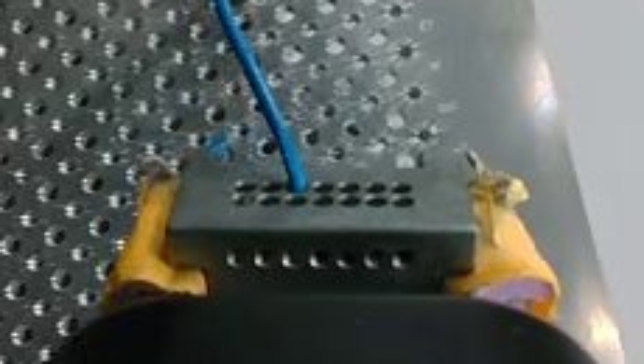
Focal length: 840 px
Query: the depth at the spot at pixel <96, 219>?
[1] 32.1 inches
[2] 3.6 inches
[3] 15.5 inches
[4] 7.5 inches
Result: [3]
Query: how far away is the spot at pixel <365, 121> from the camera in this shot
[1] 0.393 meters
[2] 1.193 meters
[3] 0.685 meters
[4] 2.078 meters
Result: [1]
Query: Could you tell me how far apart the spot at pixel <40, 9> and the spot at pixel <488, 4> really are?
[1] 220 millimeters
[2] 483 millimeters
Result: [1]
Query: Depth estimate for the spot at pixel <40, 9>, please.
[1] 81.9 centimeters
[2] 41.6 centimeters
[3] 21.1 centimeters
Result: [2]
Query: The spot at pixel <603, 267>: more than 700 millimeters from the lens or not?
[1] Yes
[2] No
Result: [2]
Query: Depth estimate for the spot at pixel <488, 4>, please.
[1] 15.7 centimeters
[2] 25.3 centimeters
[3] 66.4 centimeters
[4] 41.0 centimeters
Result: [4]
